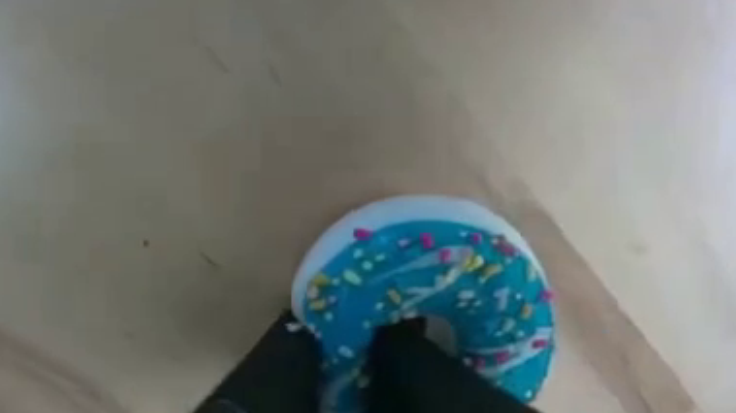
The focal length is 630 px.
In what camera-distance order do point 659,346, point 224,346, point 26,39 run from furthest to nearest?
1. point 659,346
2. point 224,346
3. point 26,39

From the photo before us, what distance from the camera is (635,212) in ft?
0.407

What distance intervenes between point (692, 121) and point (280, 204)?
77mm

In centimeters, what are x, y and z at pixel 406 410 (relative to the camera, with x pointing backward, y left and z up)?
(-7.6, -0.4, -2.5)

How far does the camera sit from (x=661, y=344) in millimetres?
140

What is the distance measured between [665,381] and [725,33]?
0.073 metres

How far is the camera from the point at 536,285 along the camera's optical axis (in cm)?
9.9

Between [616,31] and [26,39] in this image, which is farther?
[616,31]

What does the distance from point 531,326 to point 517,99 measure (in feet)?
0.121

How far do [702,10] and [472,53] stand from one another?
1.68 inches

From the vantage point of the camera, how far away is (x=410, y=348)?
0.088m

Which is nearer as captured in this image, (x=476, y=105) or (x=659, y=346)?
(x=476, y=105)

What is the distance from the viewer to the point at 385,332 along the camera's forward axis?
0.310 ft

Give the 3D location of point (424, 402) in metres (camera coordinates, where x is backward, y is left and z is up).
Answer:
(-0.072, -0.006, -0.023)

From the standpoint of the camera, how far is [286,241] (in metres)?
0.104

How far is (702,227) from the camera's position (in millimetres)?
133

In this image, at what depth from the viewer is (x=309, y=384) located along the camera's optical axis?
8.2 cm

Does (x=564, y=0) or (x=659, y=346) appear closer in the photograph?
(x=564, y=0)

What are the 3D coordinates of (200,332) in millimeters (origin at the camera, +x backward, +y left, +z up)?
(-103, 28, -21)

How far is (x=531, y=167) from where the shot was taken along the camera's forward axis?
4.42 inches

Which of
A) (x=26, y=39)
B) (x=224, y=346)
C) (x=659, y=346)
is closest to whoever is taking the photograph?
(x=26, y=39)

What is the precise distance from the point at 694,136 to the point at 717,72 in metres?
0.012

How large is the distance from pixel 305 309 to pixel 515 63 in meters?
0.052
